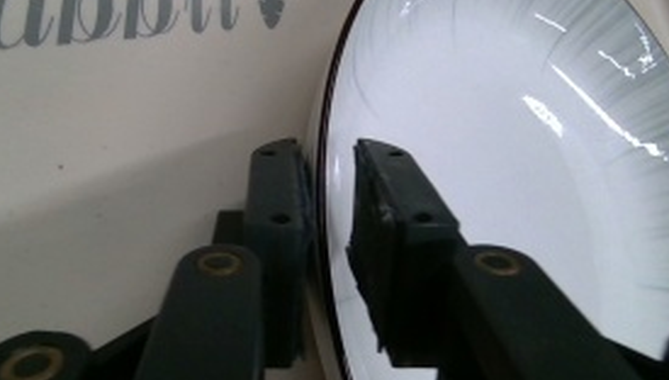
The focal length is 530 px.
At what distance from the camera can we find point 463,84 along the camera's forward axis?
0.525 ft

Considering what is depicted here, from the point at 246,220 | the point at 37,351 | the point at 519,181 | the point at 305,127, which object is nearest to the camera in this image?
the point at 37,351

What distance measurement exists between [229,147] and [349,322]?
45 mm

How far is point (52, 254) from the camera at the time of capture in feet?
0.294

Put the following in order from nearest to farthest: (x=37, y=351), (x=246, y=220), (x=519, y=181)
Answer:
(x=37, y=351) < (x=246, y=220) < (x=519, y=181)

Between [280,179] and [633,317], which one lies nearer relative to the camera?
[280,179]

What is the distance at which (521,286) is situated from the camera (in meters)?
0.069

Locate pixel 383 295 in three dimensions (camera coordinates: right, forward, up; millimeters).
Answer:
(7, 82, -16)

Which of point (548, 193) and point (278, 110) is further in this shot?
point (548, 193)

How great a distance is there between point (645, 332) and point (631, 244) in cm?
3.0

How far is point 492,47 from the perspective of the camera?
0.170 metres

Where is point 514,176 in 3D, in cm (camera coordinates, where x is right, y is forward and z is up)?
(5.5, 16.9, 0.4)

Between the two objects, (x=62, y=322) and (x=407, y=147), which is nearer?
(x=62, y=322)

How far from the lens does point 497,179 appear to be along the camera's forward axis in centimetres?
16.4

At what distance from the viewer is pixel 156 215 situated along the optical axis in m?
0.102

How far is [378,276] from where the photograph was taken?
0.085 metres

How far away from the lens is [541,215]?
173 mm

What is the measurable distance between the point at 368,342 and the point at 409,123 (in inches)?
2.32

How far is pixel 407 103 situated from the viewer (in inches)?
5.51

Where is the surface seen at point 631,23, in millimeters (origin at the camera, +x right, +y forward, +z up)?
(98, 181, 55)

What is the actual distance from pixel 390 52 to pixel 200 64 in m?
0.050

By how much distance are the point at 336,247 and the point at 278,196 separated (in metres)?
0.023

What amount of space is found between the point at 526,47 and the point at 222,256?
0.143 metres
